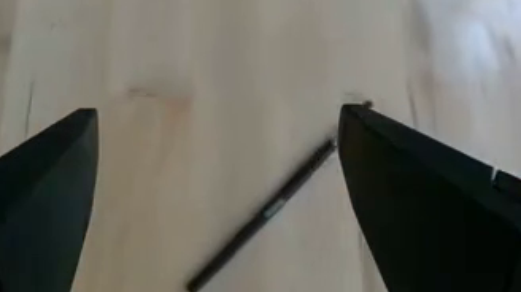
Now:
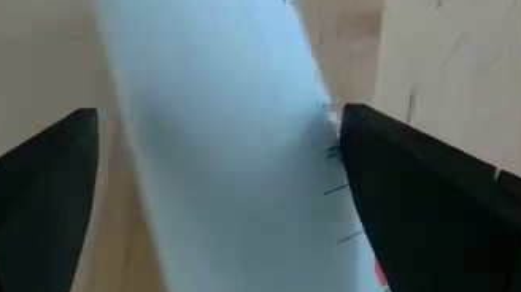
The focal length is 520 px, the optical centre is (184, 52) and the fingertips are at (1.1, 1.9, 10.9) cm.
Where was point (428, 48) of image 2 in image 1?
[43, 56]
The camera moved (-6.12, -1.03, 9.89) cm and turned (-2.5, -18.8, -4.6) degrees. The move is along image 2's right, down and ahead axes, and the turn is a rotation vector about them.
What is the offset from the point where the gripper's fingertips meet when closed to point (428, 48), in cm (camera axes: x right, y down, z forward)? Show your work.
Same point in image 1: (43, 56)
Lens distortion: small
Without the rotation = (43, 56) rotated by (2.5, 18.8, 4.6) degrees = (218, 29)
Parallax in x = 218 − 428 = -210 px
Pixels from centre = 218 − 184 = 34 px
Depth = (focal length × move right − pixels from centre × move ahead) / parallax = (520 × (-6.12) − 34 × 9.89) / (-210) = (-3182.4 − 336.26) / (-210) = -3518.66 / (-210) = 16.8 cm
Right of the camera = (x − centre x) × depth / focal length = (428 − 184) × 16.8 / 520 = 7.9 cm
Down from the camera = (y − centre y) × depth / focal length = (48 − 52) × 16.8 / 520 = -0.1 cm
Offset = (right, down, depth) − fingertips = (7.9, -0.1, 16.8) − (1.1, 1.9, 10.9) = (6.8, -2.0, 5.9) cm
Would the fingertips close on that exact spot? no
